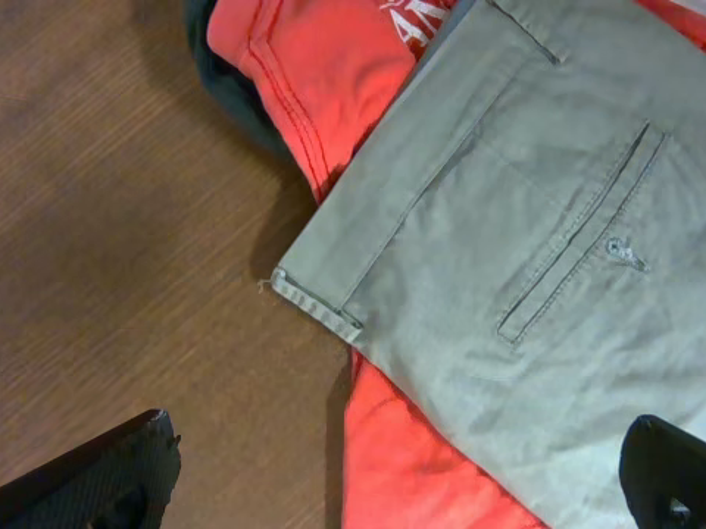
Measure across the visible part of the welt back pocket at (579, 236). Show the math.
True size ≈ 13.5 cm
Edge pixels: (504, 340), (658, 130)
Size in the image = sqrt((658 - 504)^2 + (340 - 130)^2) = 260 px
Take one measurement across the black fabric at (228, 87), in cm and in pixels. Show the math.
True size ≈ 1.8 cm
Edge pixels: (213, 95), (247, 78)
Size in the image = sqrt((247 - 213)^2 + (95 - 78)^2) = 38 px
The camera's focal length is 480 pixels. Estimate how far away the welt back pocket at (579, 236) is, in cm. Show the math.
Distance from the camera = focal length * true size / size in the image = 480 * 13.5 / 260 = 24.9 cm
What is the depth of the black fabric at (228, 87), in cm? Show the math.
Distance from the camera = focal length * true size / size in the image = 480 * 1.8 / 38 = 22.7 cm
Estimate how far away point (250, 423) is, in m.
0.244
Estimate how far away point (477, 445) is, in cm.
23.1
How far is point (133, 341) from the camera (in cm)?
24.1
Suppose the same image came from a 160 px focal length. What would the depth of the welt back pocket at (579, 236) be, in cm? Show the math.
Distance from the camera = focal length * true size / size in the image = 160 * 13.5 / 260 = 8.3 cm
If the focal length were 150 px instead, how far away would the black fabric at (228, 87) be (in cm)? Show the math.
Distance from the camera = focal length * true size / size in the image = 150 * 1.8 / 38 = 7.1 cm
